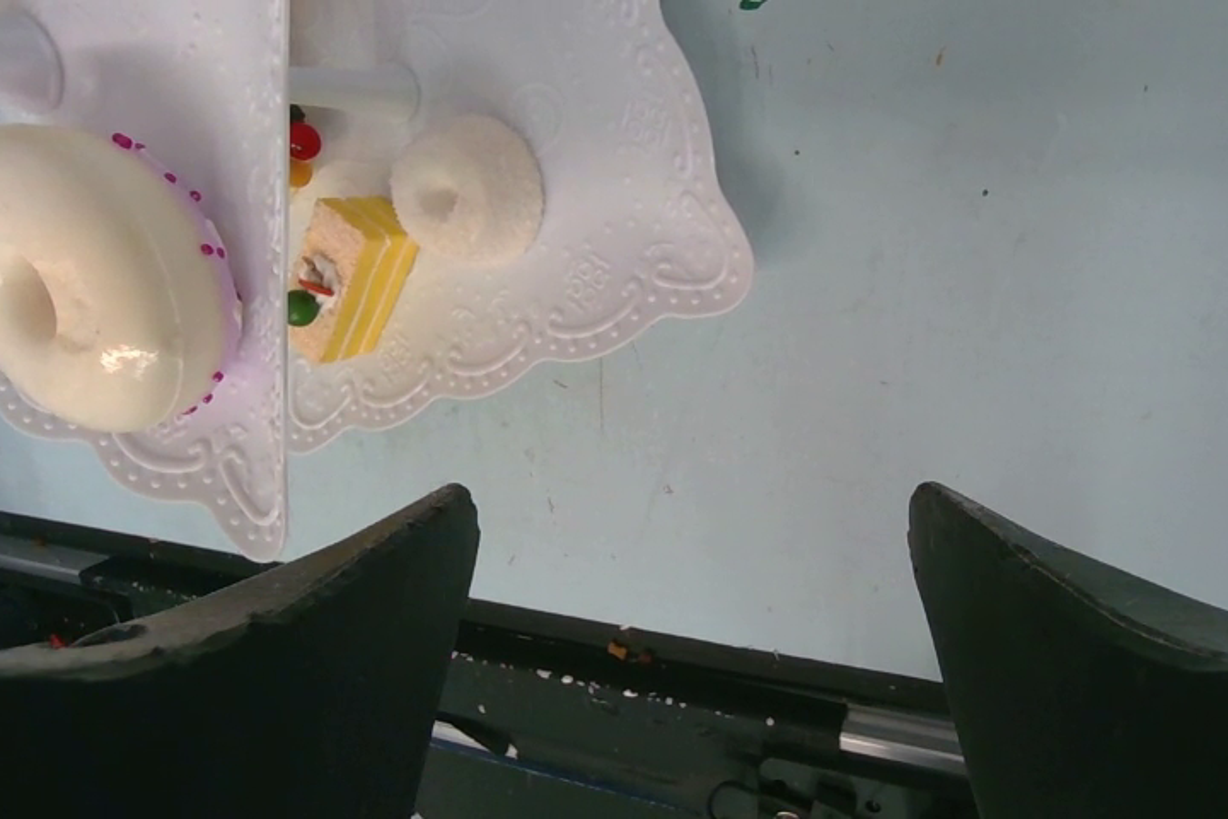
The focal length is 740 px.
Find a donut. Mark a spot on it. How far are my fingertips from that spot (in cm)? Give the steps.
Where the fingertips would meet: pixel (689, 498), depth ≈ 14.9 cm
Donut: pixel (99, 297), depth ≈ 14.5 cm
Forward = object depth - fingertip depth = 14.5 - 14.9 = -0.4 cm
Right of the fingertips ≈ -11.8 cm
Down from the fingertips ≈ -4.0 cm
Straight-line distance = sqrt(forward^2 + right^2 + down^2) = sqrt((-0.4)^2 + (-11.8)^2 + (-4.0)^2) = 12.5 cm
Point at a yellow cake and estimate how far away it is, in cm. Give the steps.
Pixel: (357, 260)
Opposite edges: (322, 362), (376, 197)
Size in pixels = sqrt((376 - 322)^2 + (362 - 197)^2) = 174 px
True size ≈ 7.2 cm
Distance from the camera = focal length * true size / size in pixels = 740 * 7.2 / 174 = 30.6 cm
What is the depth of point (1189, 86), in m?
0.214
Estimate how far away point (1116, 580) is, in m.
0.093
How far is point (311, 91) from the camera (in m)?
0.251
